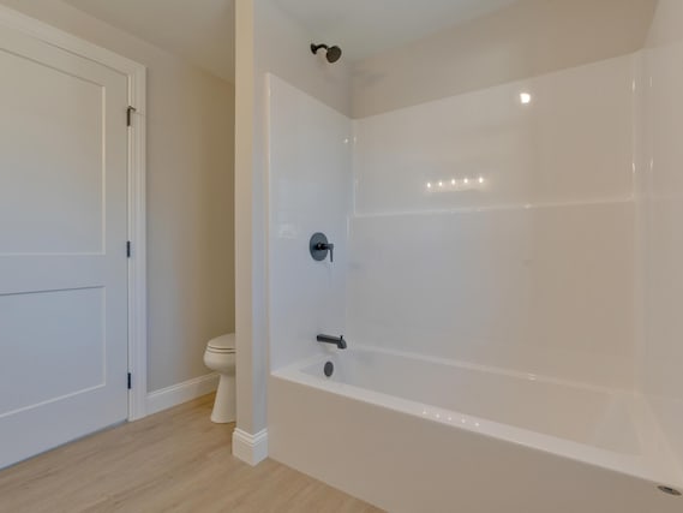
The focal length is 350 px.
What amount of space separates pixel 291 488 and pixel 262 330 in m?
0.68

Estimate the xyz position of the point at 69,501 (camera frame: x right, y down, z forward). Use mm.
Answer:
(-1078, 968, 1317)

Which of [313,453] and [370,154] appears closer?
[313,453]

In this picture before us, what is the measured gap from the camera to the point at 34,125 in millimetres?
1593

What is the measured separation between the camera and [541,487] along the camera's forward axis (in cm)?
106

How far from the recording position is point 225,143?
8.28ft

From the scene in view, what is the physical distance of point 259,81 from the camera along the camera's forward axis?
1.65 m

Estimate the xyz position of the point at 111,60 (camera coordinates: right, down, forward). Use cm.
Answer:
(-128, -108, 186)

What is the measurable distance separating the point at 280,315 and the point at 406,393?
34.0 inches

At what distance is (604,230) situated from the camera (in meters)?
1.58

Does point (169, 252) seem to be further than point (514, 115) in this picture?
Yes

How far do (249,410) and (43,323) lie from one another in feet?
3.60

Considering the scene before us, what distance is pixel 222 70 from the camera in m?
2.38

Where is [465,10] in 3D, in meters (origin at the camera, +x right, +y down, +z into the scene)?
(0.65, -1.30, 1.85)

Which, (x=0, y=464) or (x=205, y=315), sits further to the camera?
(x=205, y=315)

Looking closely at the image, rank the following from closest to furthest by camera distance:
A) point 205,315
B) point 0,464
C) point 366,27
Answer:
point 0,464 → point 366,27 → point 205,315

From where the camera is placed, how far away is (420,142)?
207cm

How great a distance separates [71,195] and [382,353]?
190 cm

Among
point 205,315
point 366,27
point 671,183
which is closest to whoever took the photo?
point 671,183

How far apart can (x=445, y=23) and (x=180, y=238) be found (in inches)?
80.8

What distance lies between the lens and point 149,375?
207cm

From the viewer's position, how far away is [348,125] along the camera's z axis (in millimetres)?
2274

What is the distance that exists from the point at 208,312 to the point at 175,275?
14.7 inches
